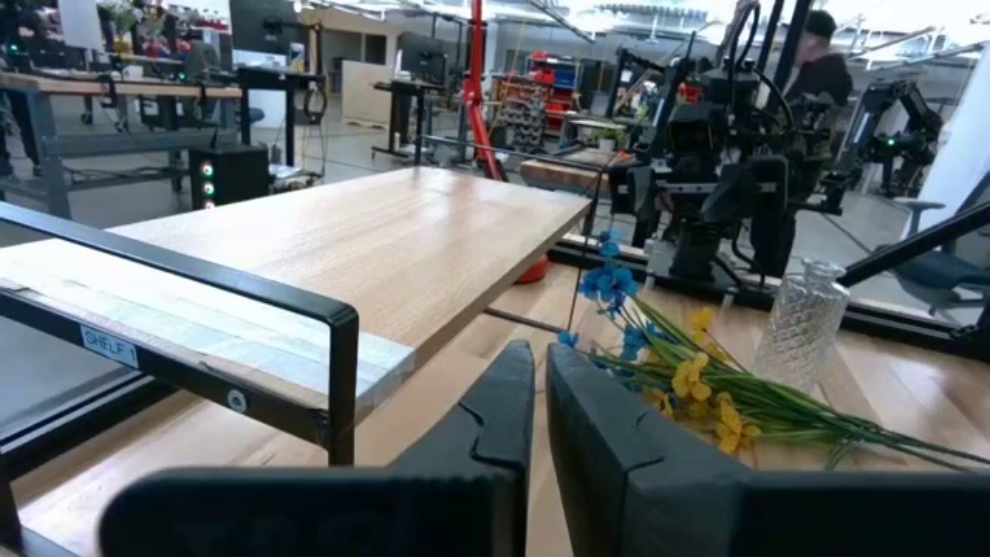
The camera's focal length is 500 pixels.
### What's the distance between the gripper's fingertips and the vase @ (812, 299)?
17.2 inches

